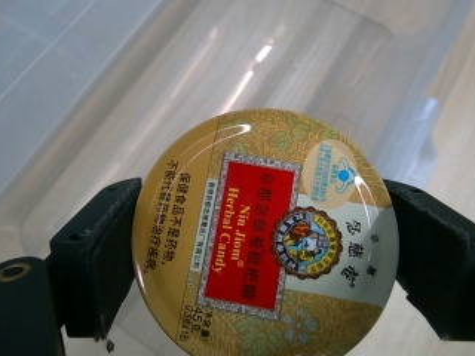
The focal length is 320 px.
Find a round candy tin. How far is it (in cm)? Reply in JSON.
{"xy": [266, 241], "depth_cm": 7.9}
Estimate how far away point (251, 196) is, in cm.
8.1
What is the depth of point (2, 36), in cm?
27.8
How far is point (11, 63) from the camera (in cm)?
27.0
